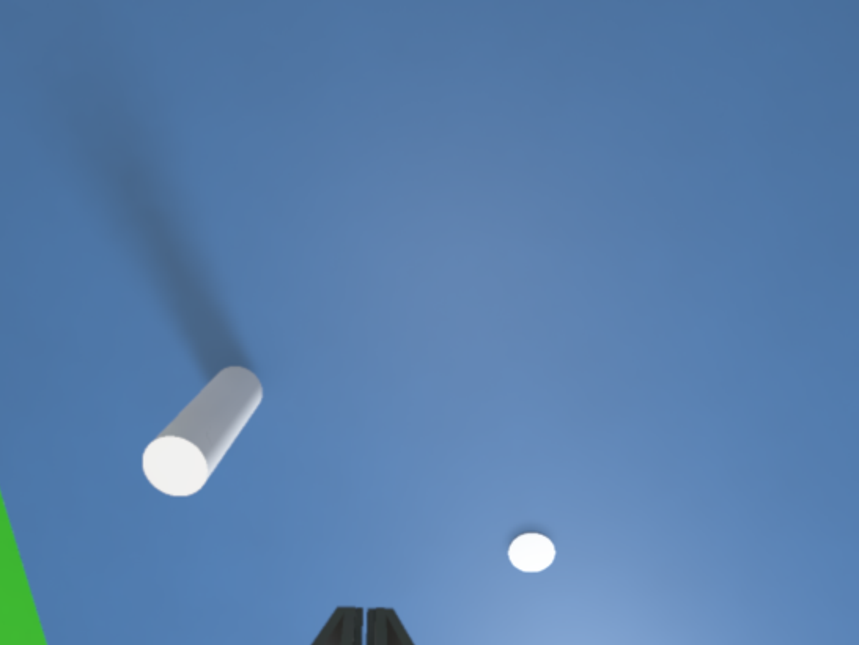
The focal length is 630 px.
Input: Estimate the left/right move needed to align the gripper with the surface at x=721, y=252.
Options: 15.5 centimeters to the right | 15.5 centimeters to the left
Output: 15.5 centimeters to the right
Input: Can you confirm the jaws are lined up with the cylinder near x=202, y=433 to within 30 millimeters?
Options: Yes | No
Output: No
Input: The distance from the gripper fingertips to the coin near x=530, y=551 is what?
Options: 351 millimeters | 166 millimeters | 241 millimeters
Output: 241 millimeters
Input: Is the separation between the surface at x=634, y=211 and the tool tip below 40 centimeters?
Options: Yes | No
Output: Yes
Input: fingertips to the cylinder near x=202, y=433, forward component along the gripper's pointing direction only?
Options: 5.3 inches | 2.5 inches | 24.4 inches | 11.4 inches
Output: 5.3 inches
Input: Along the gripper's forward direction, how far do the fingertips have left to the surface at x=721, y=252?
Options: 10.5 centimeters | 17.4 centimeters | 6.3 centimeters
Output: 17.4 centimeters
